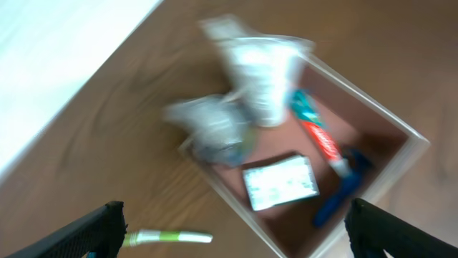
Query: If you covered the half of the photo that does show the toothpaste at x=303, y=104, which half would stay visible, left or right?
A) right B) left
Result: B) left
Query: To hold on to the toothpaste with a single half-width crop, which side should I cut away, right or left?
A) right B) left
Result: B) left
